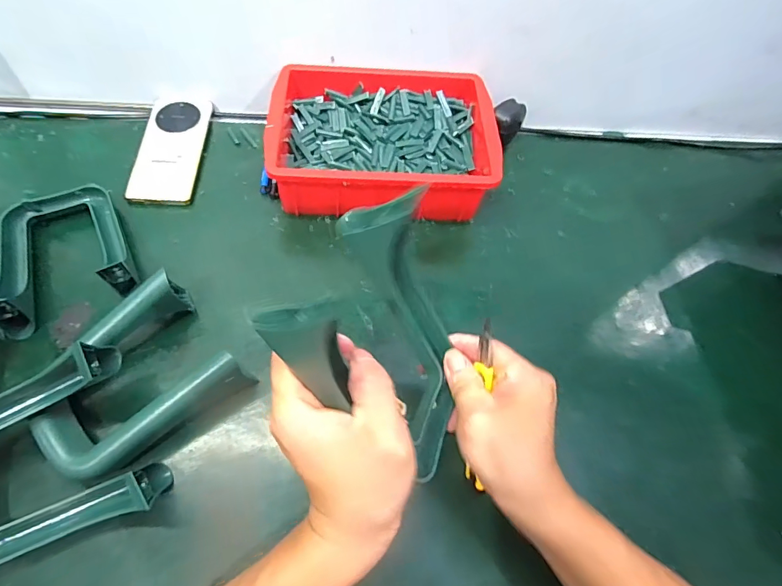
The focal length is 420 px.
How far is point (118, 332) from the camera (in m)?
0.327
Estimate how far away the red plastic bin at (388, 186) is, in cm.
49.4
